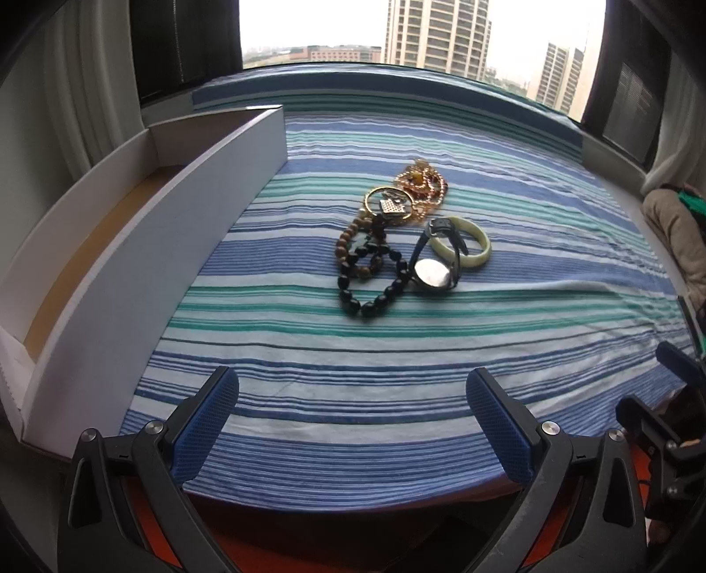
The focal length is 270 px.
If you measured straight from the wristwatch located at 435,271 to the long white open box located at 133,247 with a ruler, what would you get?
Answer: 26.4 centimeters
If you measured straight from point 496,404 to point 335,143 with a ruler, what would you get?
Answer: 48.4 centimeters
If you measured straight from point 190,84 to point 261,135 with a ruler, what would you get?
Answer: 64.3 centimeters
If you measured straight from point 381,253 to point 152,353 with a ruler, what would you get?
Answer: 24.1 centimeters
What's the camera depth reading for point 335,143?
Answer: 44.5 centimeters
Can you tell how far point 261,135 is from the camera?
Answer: 29.3 centimeters
